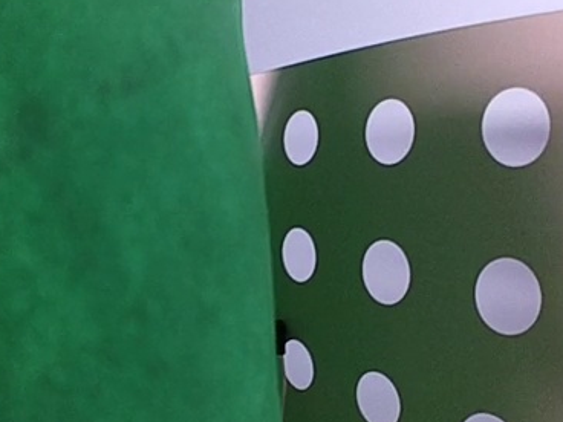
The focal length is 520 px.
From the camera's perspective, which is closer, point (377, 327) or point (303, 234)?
point (377, 327)

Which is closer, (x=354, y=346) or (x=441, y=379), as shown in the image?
(x=441, y=379)

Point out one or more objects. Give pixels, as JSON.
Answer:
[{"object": "page", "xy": [11, 263]}]

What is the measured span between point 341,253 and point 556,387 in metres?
0.081

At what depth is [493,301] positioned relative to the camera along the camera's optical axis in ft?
0.433

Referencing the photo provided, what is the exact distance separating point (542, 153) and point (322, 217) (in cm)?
7.8

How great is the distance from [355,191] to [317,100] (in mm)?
35

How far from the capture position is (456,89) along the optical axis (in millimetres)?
138

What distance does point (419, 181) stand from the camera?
148 mm

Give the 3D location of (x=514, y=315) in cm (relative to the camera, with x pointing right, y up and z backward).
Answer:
(6.2, -2.7, -12.7)

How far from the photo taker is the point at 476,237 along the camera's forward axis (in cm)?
13.6

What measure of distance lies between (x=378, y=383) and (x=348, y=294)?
0.031 m

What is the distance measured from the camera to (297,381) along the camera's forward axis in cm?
18.8

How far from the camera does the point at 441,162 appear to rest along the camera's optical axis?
14.3 centimetres

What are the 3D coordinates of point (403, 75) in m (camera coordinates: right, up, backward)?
(0.036, 0.041, -0.150)

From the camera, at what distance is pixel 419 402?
0.487ft

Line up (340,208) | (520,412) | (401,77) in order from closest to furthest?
1. (520,412)
2. (401,77)
3. (340,208)

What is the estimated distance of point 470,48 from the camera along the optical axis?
0.440 feet
